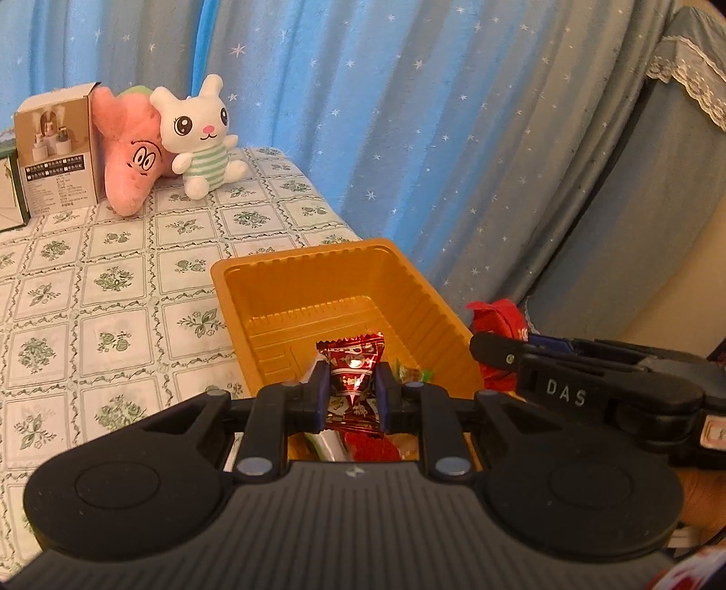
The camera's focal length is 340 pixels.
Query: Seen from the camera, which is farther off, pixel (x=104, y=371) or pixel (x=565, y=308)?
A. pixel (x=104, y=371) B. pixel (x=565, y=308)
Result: B
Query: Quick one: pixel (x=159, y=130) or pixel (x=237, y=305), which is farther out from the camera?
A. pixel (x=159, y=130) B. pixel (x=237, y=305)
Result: A
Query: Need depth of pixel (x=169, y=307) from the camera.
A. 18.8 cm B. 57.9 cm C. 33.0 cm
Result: C
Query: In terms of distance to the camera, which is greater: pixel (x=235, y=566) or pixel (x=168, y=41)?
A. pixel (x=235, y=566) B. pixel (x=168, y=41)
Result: B
